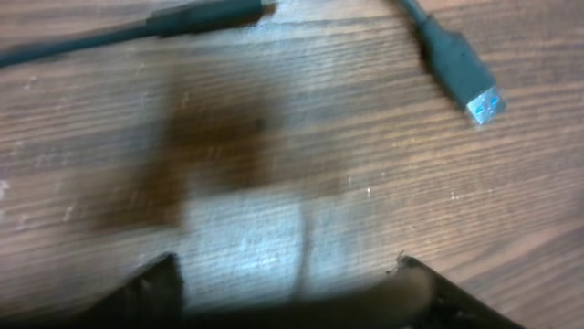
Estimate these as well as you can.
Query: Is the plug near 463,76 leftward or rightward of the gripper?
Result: Right
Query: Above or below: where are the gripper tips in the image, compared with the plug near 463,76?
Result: Below
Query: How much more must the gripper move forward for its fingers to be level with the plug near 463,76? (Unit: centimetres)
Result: Roughly 4.9 centimeters
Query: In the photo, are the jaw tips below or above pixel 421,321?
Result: Above
